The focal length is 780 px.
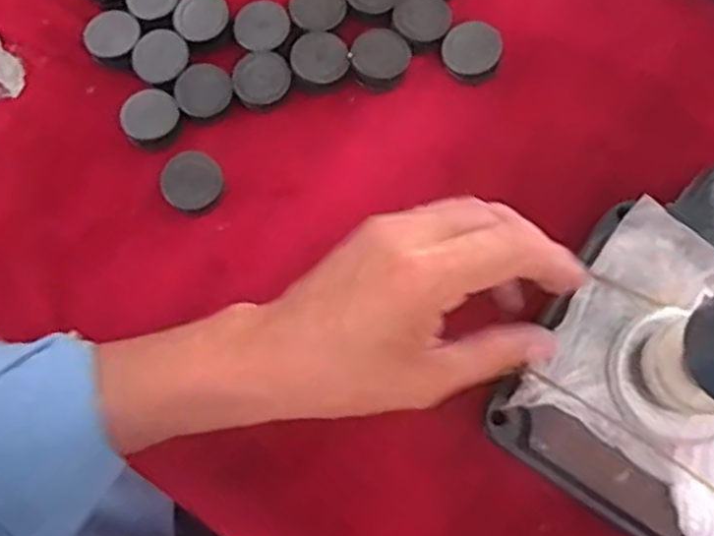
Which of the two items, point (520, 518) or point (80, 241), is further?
point (80, 241)

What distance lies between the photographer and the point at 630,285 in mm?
382

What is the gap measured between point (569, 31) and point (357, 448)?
26.1cm

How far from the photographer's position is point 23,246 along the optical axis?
16.75 inches

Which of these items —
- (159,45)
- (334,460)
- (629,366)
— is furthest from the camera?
(159,45)

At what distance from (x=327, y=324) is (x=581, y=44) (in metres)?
0.241

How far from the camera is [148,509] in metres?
0.508

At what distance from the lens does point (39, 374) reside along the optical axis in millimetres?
346

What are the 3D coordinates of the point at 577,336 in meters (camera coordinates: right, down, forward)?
(0.104, 0.032, 0.378)

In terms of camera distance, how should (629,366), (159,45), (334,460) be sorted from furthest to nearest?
(159,45) → (334,460) → (629,366)

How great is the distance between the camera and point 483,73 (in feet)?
1.428

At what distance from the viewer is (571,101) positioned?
436mm

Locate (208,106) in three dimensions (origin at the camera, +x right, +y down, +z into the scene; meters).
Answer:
(-0.085, -0.092, 0.436)

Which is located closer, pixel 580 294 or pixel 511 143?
pixel 580 294

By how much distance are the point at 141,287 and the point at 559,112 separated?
251 millimetres

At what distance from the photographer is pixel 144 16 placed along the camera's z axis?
0.448m

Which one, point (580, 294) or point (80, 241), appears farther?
point (80, 241)

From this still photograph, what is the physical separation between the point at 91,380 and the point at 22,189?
0.151m

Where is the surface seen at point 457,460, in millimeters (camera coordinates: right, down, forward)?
(49, 94, 391)

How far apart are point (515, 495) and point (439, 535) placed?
0.042 meters

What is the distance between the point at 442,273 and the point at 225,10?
23.4 cm

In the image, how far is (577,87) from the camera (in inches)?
17.22

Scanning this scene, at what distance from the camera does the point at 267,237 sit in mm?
425
